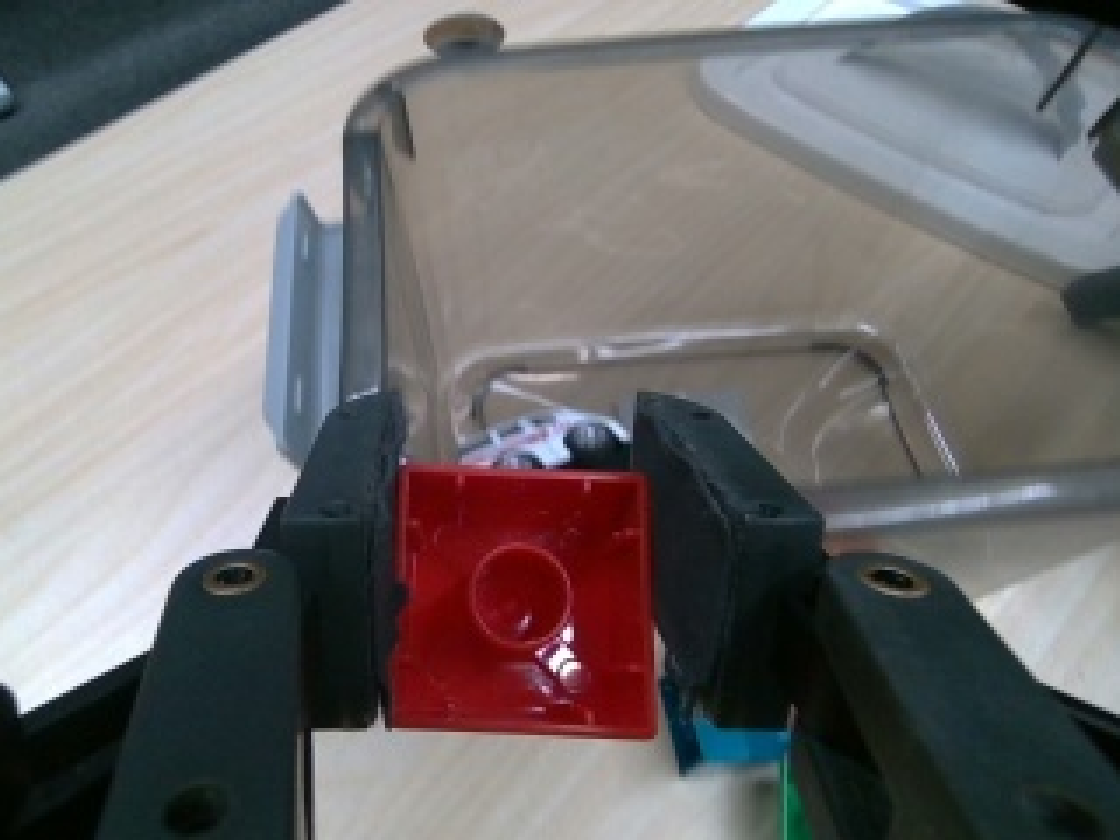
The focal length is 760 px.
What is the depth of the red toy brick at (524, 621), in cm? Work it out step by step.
Real size ≈ 3.1 cm
Opposite edges: (520, 734), (530, 472)
Size in the image = √((530 − 520)² + (734 − 472)²) = 262 px
Distance from the camera = focal length × real size ÷ size in the image = 760 × 3.1 ÷ 262 = 9.0 cm
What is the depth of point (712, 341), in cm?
33.2
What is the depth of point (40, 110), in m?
1.471
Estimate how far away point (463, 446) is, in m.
0.306
